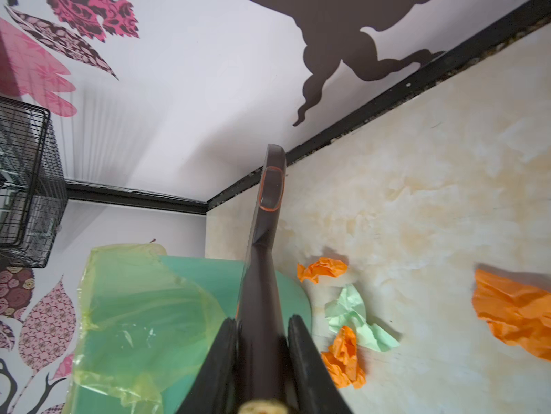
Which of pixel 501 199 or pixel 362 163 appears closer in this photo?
pixel 501 199

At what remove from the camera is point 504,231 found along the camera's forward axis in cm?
19.7

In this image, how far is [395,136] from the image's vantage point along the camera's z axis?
0.893 feet

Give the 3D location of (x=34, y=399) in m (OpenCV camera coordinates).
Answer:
(-0.482, 0.360, 0.450)

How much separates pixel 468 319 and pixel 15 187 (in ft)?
2.478

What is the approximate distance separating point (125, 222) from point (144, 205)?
0.061 meters

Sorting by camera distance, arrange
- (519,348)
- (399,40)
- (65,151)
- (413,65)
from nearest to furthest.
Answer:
(519,348)
(399,40)
(413,65)
(65,151)

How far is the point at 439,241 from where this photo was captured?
230mm

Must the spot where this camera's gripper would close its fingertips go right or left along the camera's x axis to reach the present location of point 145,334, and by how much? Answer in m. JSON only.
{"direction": "left", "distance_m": 0.101}

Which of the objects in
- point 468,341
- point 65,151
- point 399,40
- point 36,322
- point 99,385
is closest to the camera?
point 99,385

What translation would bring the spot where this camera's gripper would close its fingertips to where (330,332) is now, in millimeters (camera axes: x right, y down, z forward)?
(77, 105, 218)

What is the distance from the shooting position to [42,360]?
1.524 feet

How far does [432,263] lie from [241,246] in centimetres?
35.8

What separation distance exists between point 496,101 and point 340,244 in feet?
0.652

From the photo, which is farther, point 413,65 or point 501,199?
point 413,65

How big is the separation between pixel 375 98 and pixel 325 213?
16.1cm

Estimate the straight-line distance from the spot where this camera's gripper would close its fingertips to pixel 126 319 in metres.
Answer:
0.150

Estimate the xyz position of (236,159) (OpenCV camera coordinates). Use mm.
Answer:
(-84, -96, 486)

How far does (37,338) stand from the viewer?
0.465 metres

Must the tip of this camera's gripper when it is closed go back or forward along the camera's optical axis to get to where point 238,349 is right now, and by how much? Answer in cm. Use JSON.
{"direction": "back", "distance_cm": 1.9}

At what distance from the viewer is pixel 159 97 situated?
0.313 metres

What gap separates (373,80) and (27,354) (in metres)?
0.776

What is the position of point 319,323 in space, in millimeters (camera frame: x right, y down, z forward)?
(58, 149, 330)

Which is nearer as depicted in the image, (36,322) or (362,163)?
(362,163)

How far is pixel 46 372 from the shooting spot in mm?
466

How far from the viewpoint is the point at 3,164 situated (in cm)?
36.4

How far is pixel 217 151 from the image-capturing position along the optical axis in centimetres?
45.7
